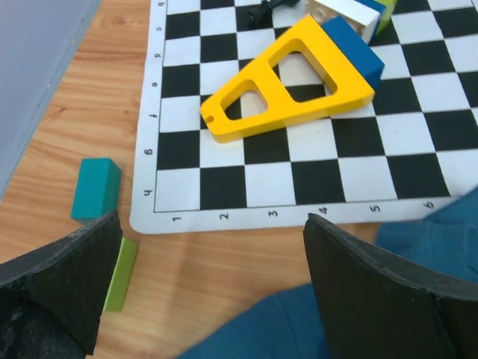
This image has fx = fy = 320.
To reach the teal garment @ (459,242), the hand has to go right.
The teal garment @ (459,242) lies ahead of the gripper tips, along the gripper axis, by 7 mm.
